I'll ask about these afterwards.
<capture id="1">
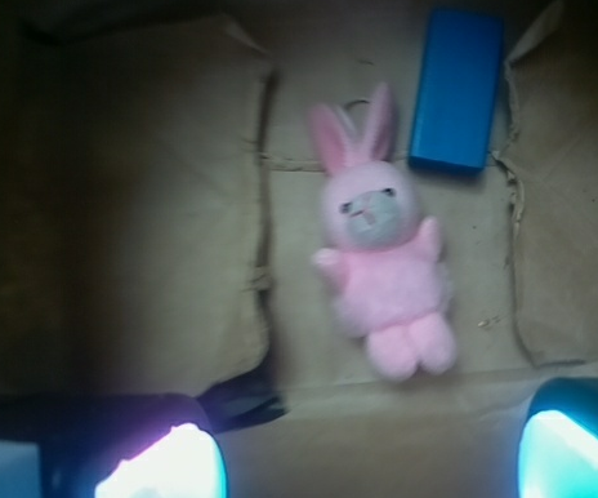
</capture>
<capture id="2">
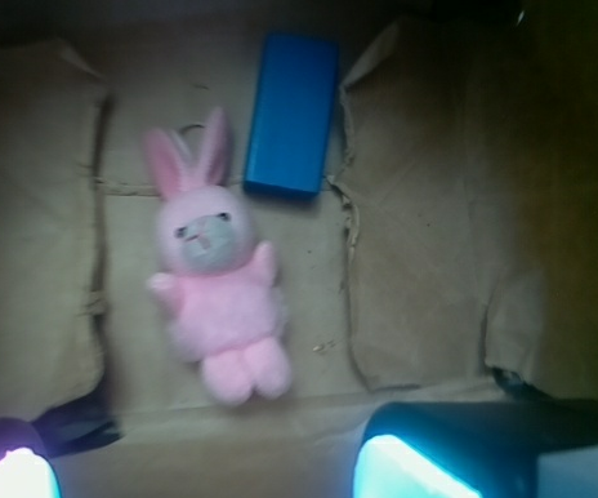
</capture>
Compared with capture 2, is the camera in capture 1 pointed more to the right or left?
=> Left
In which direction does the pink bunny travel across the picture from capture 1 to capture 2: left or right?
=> Left
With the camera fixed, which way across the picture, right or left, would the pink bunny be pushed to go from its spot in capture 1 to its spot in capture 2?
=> Left
